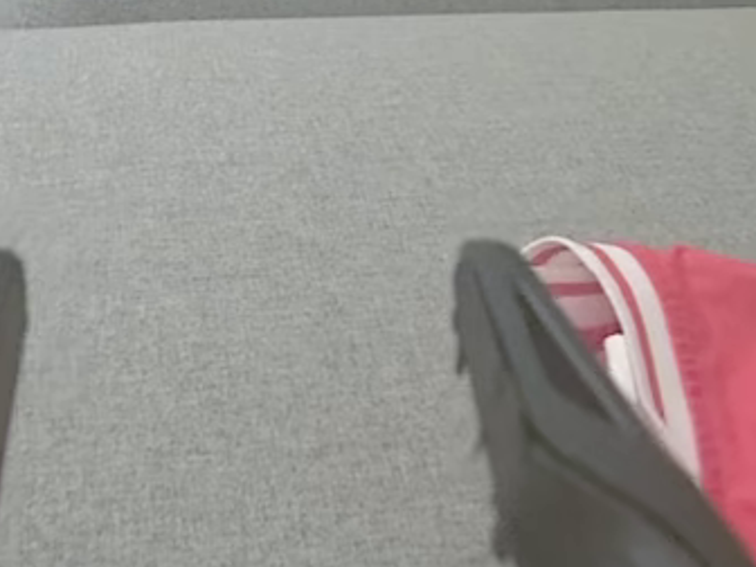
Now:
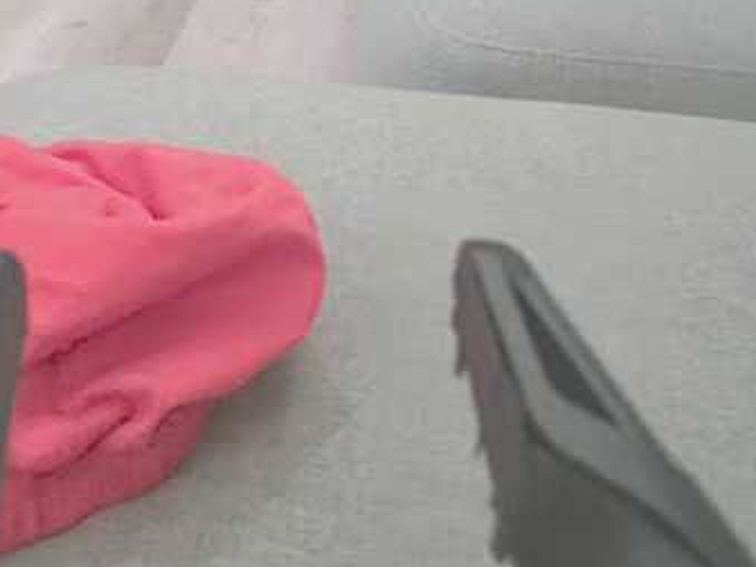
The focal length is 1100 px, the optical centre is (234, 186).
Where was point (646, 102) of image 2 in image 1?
[261, 4]
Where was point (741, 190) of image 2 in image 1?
[323, 99]
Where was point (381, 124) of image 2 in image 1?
out of view
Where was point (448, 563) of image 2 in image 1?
out of view
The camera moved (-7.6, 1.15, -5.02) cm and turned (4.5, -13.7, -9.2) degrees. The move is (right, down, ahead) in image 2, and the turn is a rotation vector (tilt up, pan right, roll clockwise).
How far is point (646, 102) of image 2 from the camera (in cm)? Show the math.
Same point in image 1: (261, 4)
Lens distortion: small
Corrected for the turn = (261, 4) rotated by (-4.5, 13.7, 9.2) degrees = (551, 115)
Disparity in x = 551 - 646 = -95 px
Pixels from centre = 551 - 234 = 317 px
Depth = (focal length * move right - pixels from centre * move ahead) / disparity = (1100 * (-7.6) - 317 * (-5.02)) / (-95) = (-8360 - (-1591.34)) / (-95) = -6768.66 / (-95) = 71.2 cm
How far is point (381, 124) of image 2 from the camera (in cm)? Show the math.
Same point in image 1: out of view, so can't triangulate
Depth by eye: about 51.9 cm
